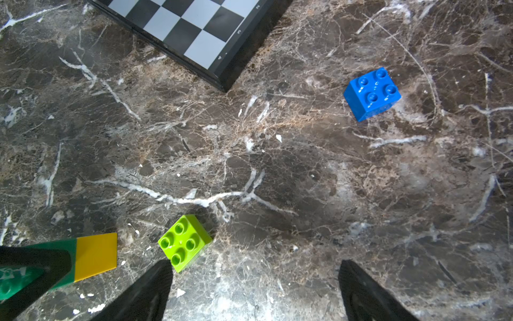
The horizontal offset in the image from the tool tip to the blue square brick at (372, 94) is 10.2 cm right.
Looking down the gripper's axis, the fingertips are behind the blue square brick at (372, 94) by 10.5 cm.
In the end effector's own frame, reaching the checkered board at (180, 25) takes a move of 8.0 cm left, 12.6 cm up and 17.2 cm forward.
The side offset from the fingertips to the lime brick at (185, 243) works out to 5.9 cm left.
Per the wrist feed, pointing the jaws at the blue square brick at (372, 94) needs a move up.
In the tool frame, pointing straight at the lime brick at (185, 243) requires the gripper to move down.
